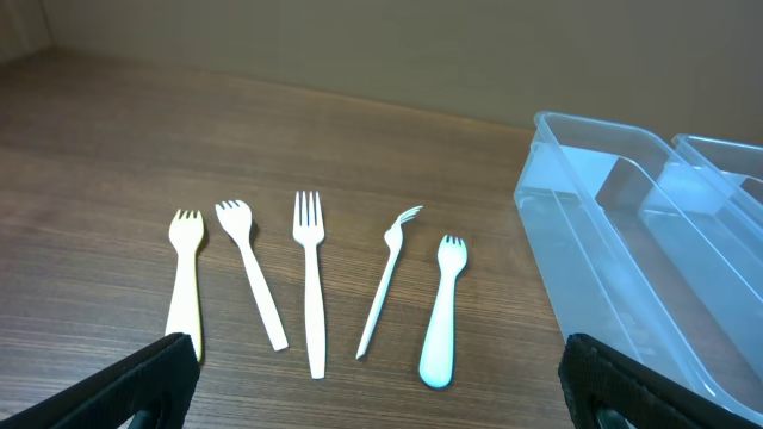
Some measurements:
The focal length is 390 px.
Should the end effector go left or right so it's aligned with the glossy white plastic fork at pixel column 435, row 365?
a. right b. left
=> a. right
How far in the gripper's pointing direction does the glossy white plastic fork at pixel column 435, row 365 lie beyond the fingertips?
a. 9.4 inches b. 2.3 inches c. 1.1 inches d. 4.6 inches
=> d. 4.6 inches
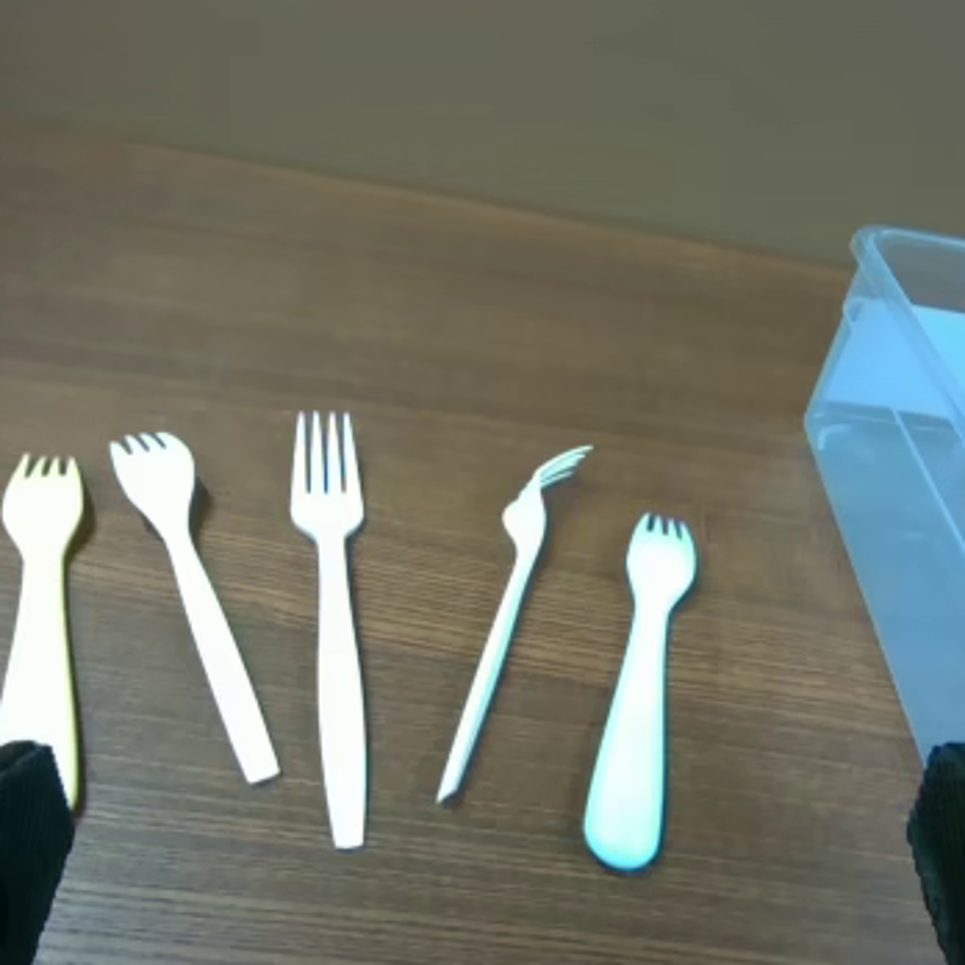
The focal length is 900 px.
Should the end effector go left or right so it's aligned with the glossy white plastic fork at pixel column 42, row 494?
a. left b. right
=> a. left
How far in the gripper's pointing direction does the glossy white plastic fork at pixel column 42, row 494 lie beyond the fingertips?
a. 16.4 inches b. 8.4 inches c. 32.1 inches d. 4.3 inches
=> b. 8.4 inches
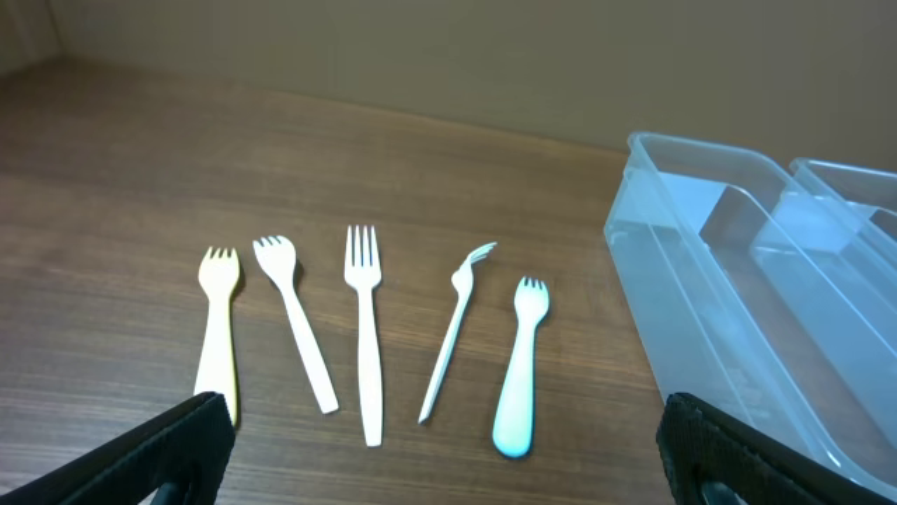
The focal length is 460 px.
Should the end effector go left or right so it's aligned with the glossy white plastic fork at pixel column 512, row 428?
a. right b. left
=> a. right
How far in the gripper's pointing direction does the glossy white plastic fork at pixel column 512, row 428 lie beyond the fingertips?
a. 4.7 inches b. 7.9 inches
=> a. 4.7 inches
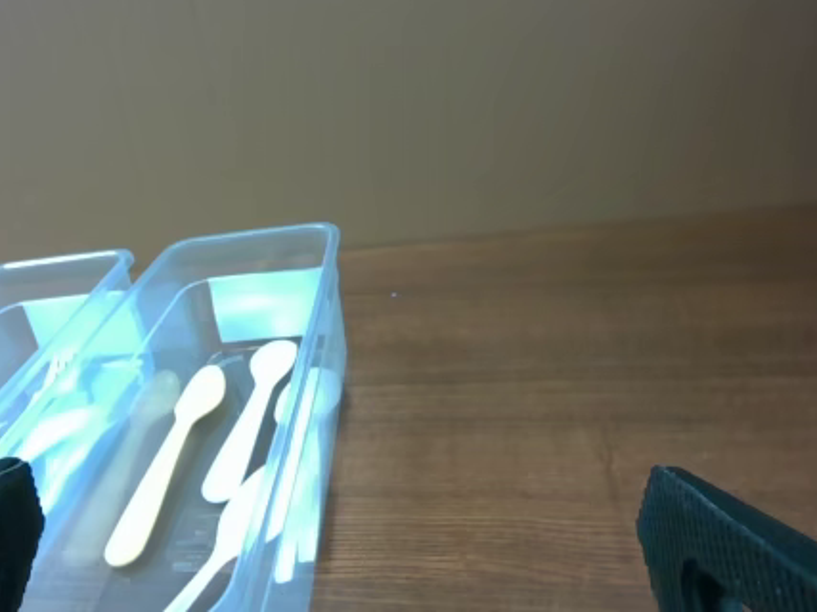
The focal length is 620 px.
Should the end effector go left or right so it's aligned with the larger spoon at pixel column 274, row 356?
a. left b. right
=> a. left
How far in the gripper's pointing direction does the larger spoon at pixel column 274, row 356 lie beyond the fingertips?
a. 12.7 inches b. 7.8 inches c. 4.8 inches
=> a. 12.7 inches
